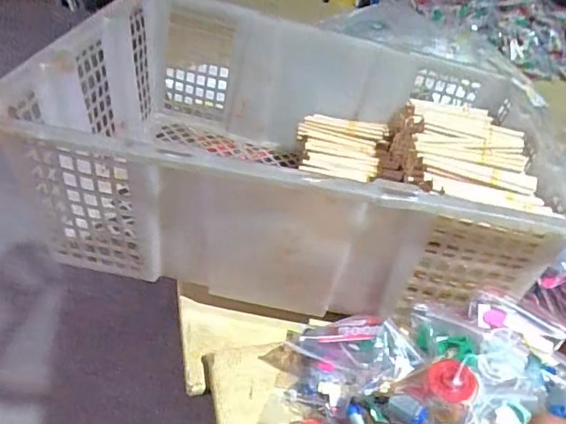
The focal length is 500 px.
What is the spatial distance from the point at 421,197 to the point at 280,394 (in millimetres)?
200

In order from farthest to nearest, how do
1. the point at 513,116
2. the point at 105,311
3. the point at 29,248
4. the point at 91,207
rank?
the point at 29,248 > the point at 105,311 > the point at 513,116 > the point at 91,207

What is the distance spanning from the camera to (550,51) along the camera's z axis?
117.1 cm

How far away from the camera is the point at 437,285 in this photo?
430 millimetres

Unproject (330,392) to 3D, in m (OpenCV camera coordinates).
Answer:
(0.038, 0.146, 0.401)

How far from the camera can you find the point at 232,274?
46.4 cm

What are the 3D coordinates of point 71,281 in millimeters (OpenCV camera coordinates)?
(-571, 187, 1363)

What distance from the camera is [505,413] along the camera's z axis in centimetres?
35.6

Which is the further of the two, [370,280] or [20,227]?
[20,227]

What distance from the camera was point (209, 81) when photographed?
667 millimetres

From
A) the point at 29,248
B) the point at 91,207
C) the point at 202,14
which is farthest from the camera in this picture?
the point at 29,248

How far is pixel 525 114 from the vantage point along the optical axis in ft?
1.763

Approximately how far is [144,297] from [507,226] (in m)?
1.048

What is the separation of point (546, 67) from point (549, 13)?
26.3 cm

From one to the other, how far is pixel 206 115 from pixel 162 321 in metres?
0.714

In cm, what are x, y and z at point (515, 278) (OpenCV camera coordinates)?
(19.2, 5.5, 41.1)

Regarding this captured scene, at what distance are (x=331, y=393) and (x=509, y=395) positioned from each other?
5.29 inches

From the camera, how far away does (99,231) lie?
1.452 ft

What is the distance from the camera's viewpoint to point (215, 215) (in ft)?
1.340

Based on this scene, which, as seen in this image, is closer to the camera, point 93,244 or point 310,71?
point 93,244

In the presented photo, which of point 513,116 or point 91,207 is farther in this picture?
point 513,116

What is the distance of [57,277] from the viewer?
4.555ft

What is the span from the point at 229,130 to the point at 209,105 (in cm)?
5.9
